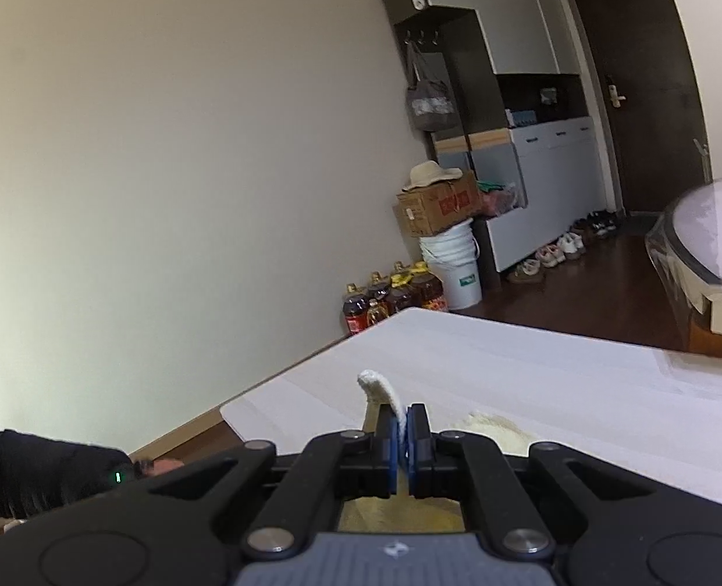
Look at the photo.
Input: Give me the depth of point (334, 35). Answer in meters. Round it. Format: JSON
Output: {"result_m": 2.11}
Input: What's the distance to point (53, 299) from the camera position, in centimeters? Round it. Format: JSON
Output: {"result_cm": 153}
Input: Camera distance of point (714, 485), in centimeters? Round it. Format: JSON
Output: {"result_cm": 22}
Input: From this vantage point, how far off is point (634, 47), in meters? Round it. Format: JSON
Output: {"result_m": 2.50}
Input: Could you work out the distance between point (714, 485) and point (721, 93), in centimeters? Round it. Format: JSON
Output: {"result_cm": 180}
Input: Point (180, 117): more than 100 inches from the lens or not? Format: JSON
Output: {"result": false}
